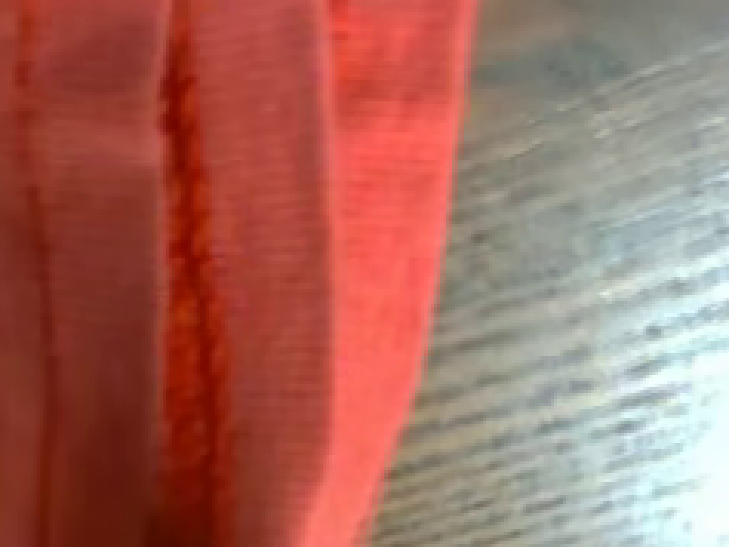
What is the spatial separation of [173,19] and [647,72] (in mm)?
36

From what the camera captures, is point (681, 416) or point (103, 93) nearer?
point (103, 93)

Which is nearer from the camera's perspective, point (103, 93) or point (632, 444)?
point (103, 93)

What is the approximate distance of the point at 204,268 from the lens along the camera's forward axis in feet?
0.25

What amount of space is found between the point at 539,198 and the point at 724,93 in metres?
0.01

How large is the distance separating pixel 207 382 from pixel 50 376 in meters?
0.01

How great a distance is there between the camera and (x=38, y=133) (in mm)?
72

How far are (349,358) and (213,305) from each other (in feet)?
0.04

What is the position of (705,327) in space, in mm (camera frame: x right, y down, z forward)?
(28, 5, 91)

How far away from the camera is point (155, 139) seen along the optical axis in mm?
74

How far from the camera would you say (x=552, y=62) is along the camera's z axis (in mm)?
81

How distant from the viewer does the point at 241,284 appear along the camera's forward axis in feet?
0.26

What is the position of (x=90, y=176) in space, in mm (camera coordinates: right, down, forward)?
(-21, -7, 73)

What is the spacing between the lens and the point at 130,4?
71mm

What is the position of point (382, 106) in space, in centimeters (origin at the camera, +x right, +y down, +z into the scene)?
(0.1, -1.3, 7.8)

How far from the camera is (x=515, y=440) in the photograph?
92 millimetres

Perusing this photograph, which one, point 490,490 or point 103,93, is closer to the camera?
point 103,93

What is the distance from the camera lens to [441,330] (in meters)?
0.09

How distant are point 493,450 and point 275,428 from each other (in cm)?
2.1

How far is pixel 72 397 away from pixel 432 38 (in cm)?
3.9

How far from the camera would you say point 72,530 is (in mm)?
80
